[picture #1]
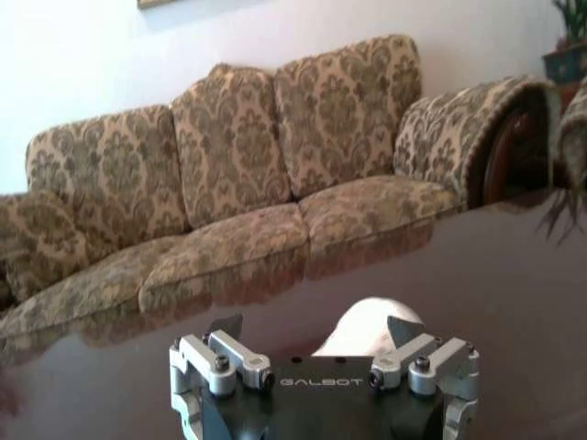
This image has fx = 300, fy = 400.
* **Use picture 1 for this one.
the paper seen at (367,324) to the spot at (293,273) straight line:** 1.1 ft
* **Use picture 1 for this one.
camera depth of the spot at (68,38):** 5.4 ft
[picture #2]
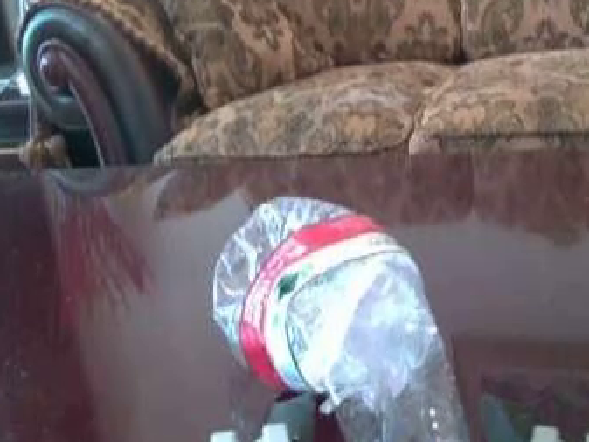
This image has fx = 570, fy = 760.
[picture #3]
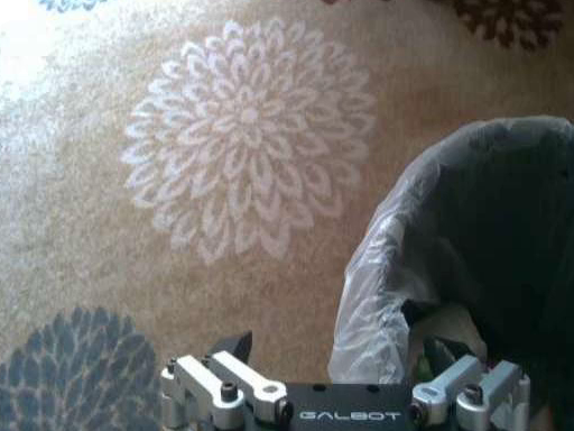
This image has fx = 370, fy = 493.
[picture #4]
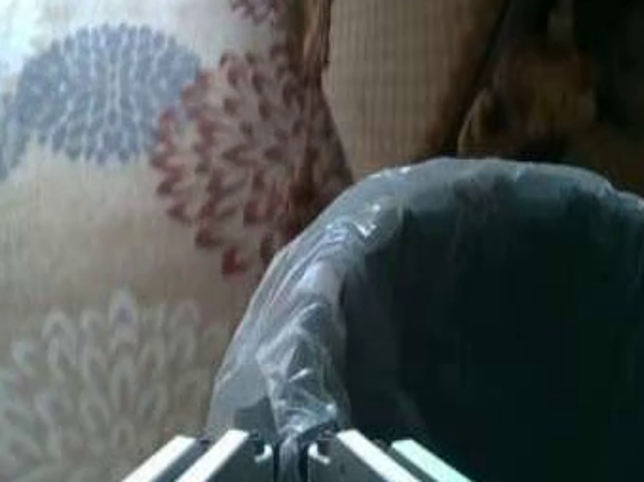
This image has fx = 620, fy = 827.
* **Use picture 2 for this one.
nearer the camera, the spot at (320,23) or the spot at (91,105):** The spot at (91,105)
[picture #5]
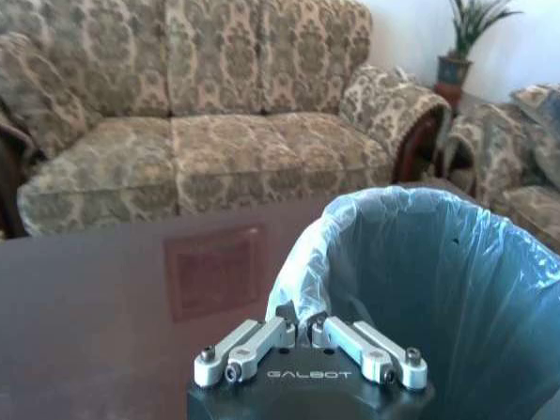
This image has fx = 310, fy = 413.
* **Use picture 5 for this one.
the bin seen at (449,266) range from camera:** 1.0 ft
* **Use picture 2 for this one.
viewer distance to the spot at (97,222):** 1.9 ft
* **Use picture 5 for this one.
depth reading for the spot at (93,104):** 4.9 ft
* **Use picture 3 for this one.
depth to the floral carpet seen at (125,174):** 2.4 ft
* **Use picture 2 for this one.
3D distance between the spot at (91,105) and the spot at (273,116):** 1.3 ft
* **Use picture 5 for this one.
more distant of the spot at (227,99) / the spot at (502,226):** The spot at (227,99)
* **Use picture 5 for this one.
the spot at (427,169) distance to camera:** 5.7 ft
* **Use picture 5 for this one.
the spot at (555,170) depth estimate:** 4.4 ft
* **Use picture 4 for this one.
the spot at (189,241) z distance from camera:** 3.7 ft
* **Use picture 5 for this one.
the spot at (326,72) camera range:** 6.2 ft
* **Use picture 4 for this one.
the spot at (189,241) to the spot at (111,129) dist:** 1.1 ft
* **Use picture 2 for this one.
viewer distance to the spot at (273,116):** 3.6 ft
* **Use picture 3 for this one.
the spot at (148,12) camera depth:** 3.3 ft
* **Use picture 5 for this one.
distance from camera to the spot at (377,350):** 0.5 ft
